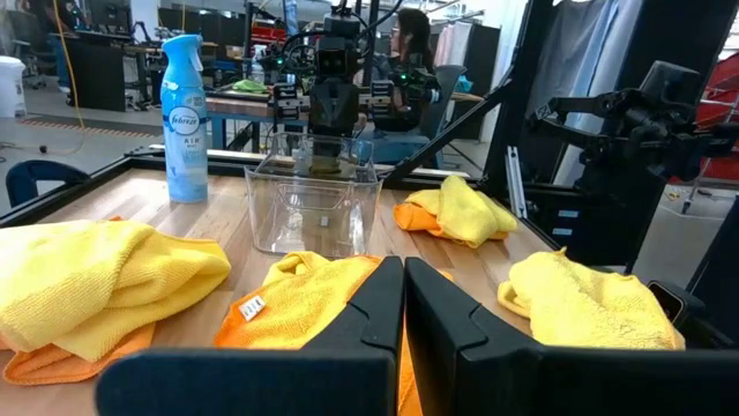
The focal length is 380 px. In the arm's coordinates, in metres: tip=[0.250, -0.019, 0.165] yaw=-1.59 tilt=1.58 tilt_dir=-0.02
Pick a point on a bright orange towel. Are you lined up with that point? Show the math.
Bright orange towel: at (312, 283)
Where the gripper would land if lowered vertically: below the image
Error right in the image ≈ -0.054 m
Error up in the image ≈ 0.215 m
Image right, in the arm's axes = (cos(yaw), sin(yaw)) = (cos(-1.59), sin(-1.59)) = (-0.019, -1.000)
Image up, in the arm's axes = (-sin(yaw), cos(yaw)) = (1.000, -0.019)
Move = error right · image right + error up · image up = -0.054 · (-0.019, -1.000) + 0.215 · (1.000, -0.019) = (0.216, 0.050) m
Target = tip + move = (0.250, -0.019) + (0.216, 0.050) = (0.466, 0.031) m
Length of the move = √(0.216² + 0.050²) = 0.222 m
Lined up (within 0.02 m)? 0.222 ≥ 0.02, so no
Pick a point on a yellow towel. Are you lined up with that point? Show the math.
Yellow towel: at (591, 307)
Where the gripper would land if lowered vertically: below the image
Error right in the image ≈ 0.192 m
Error up in the image ≈ 0.177 m
Image right, in the arm's axes = (cos(yaw), sin(yaw)) = (cos(-1.59), sin(-1.59)) = (-0.019, -1.000)
Image up, in the arm's axes = (-sin(yaw), cos(yaw)) = (1.000, -0.019)
Move = error right · image right + error up · image up = 0.192 · (-0.019, -1.000) + 0.177 · (1.000, -0.019) = (0.173, -0.195) m
Target = tip + move = (0.250, -0.019) + (0.173, -0.195) = (0.423, -0.214) m
Length of the move = √(0.173² + (-0.195)²) = 0.261 m
Lined up (within 0.02 m)? 0.261 ≥ 0.02, so no
